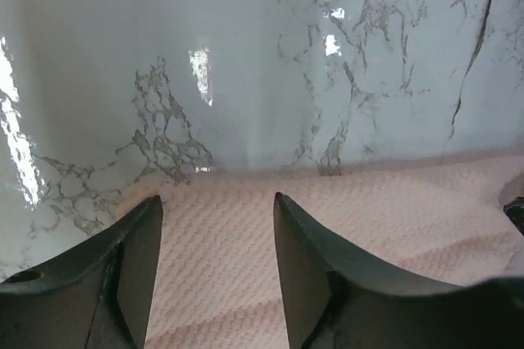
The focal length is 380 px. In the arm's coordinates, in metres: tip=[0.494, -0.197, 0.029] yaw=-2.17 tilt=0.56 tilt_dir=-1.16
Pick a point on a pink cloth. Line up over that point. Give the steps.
Pink cloth: at (434, 221)
Going straight down, the gripper lands at: (205, 187)
Error right in the image ≈ 0.137 m
Error up in the image ≈ -0.046 m
Image right, in the arm's axes = (cos(yaw), sin(yaw)) = (cos(-2.17), sin(-2.17)) = (-0.564, -0.826)
Image up, in the arm's axes = (-sin(yaw), cos(yaw)) = (0.826, -0.564)
Move = error right × image right + error up × image up = 0.137 × (-0.564, -0.826) + (-0.046) × (0.826, -0.564) = (-0.115, -0.087) m
Target = tip + move = (0.494, -0.197) + (-0.115, -0.087) = (0.379, -0.284) m
Length of the move = √((-0.115)² + (-0.087)²) = 0.144 m
Lined up before the move (within 0.02 m)? 0.144 ≥ 0.02, so no
